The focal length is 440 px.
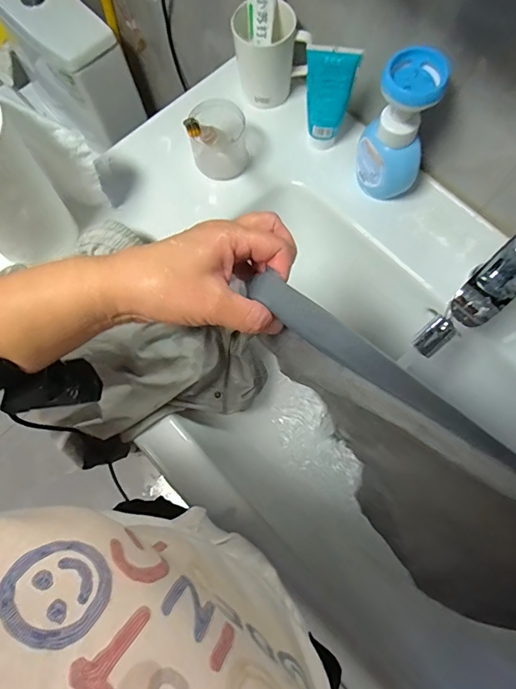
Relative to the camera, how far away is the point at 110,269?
26.9cm

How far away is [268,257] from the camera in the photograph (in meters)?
0.296

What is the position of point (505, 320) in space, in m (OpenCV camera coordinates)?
(0.327, -0.031, 0.585)

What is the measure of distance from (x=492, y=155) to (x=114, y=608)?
57.7 cm

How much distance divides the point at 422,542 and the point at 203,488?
0.236 meters

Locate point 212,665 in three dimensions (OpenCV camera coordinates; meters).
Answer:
(-0.020, 0.137, 0.189)

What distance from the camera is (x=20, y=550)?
0.614 ft

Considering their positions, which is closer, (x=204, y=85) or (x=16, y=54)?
(x=204, y=85)

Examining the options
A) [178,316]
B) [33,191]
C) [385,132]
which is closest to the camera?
[178,316]

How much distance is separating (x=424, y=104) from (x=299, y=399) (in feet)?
1.304

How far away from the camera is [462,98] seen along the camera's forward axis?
1.664ft

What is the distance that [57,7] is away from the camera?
3.188ft

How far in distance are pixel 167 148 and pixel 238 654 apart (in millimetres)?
600

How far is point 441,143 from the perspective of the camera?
0.565 m

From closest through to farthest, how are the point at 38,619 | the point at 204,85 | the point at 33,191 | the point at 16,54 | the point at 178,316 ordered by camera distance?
the point at 38,619
the point at 178,316
the point at 33,191
the point at 204,85
the point at 16,54

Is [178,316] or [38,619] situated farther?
[178,316]

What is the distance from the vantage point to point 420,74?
18.06 inches

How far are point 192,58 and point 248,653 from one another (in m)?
0.975

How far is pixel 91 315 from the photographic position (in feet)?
0.901

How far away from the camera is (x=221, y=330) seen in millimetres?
558

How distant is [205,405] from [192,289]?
0.316 meters

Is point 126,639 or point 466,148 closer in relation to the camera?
point 126,639

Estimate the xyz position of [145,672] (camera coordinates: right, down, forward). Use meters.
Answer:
(-0.044, 0.129, 0.174)
